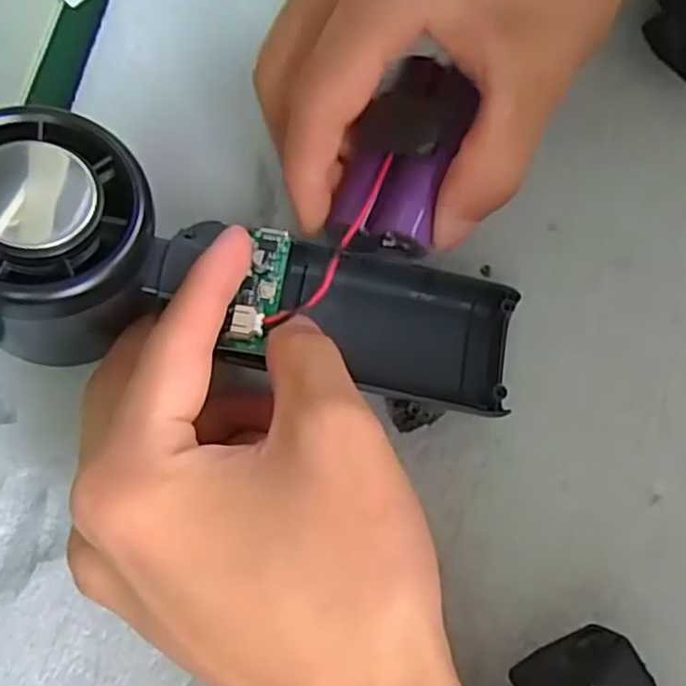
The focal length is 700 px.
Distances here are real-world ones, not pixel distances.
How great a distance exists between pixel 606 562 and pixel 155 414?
141 mm

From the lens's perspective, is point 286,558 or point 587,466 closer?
point 286,558

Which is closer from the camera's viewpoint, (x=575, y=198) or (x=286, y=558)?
(x=286, y=558)

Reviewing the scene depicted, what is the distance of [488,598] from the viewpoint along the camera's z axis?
0.206 metres

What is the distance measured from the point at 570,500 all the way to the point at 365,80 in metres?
0.136

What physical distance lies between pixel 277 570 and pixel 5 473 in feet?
0.375

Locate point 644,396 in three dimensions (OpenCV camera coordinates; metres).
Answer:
(0.096, 0.017, 0.222)

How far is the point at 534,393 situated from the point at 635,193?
7.9cm

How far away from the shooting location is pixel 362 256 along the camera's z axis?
216mm

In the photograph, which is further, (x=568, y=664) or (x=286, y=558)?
(x=568, y=664)

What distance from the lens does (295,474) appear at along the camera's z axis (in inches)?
5.82

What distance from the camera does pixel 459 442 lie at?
0.219 m

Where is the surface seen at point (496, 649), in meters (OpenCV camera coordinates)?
(0.045, 0.089, 0.201)

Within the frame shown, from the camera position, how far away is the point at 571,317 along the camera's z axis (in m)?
0.230

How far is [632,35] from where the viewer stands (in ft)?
0.806

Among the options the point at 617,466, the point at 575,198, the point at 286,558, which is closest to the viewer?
the point at 286,558

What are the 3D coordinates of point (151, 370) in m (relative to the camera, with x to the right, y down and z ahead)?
(-0.044, 0.007, 0.159)

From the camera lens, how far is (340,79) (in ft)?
0.605

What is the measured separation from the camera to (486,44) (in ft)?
0.602

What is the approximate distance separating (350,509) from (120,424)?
53mm

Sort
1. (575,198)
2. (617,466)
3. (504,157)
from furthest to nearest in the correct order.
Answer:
1. (575,198)
2. (617,466)
3. (504,157)

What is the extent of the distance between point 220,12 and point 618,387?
0.626ft

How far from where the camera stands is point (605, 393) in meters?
0.223
